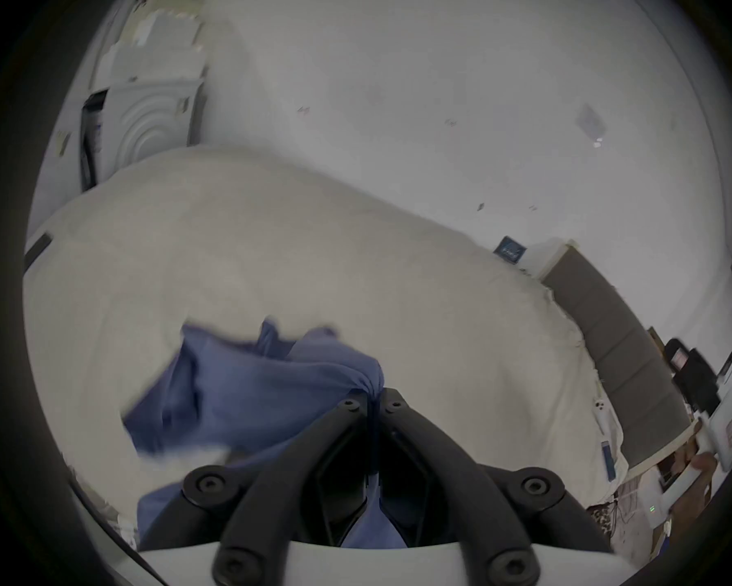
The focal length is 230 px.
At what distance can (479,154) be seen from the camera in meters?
0.863

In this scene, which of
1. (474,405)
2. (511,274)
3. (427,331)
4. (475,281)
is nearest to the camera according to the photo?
(474,405)

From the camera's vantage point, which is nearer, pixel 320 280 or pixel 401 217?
pixel 320 280

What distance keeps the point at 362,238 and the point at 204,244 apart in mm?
400

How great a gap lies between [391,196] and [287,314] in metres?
0.883

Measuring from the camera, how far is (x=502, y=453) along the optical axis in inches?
12.06

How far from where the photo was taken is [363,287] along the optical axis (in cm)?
48.1

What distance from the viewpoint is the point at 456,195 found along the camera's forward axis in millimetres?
1004

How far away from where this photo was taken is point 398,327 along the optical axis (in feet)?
1.442

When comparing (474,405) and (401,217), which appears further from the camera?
(401,217)

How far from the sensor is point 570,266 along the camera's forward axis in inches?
36.13

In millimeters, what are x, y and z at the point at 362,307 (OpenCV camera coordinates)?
(-6, 27, 439)

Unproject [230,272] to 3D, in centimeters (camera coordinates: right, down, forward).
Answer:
(-24.4, -3.5, 37.1)

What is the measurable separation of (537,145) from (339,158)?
3.194ft

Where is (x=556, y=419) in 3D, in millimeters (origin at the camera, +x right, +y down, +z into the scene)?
(483, 330, 398)

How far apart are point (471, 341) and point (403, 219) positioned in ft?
1.866

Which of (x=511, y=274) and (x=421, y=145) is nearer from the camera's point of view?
(x=421, y=145)

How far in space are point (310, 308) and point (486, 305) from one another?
1.719ft

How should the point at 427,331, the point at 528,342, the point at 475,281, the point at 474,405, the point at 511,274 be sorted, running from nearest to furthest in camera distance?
1. the point at 474,405
2. the point at 427,331
3. the point at 528,342
4. the point at 475,281
5. the point at 511,274

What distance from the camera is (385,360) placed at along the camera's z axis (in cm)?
37.6

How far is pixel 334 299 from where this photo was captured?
1.395 ft

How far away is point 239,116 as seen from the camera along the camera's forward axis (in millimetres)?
841

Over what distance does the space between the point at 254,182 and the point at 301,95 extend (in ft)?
1.849
